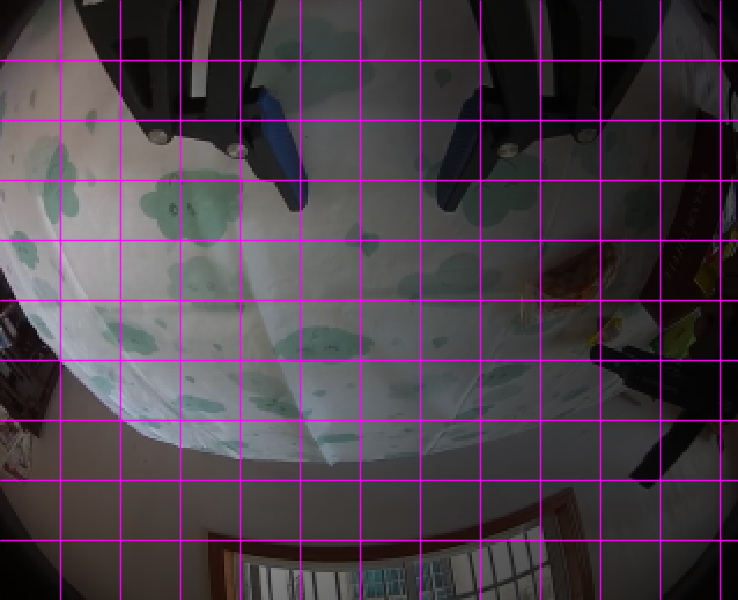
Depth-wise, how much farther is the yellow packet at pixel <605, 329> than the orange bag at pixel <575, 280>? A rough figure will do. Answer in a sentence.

The yellow packet at pixel <605, 329> sits 2 in further back.

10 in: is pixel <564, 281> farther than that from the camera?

no

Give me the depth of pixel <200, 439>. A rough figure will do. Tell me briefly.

Depth: 14 in.

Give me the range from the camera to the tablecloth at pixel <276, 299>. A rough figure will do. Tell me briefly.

Estimated at 6 in.

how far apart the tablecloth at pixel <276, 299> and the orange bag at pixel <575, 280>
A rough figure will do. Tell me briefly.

About 8 in.

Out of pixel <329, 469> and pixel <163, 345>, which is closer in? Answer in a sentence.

Pretty sure it's pixel <163, 345>.

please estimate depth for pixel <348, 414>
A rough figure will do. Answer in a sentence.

I'd estimate 11 in.

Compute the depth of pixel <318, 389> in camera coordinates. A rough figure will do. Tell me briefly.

Looks like 9 in.

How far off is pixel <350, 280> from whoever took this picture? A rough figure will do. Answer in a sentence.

It's 6 in away.

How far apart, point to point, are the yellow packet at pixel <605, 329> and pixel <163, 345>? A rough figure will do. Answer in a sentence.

I get 16 in.

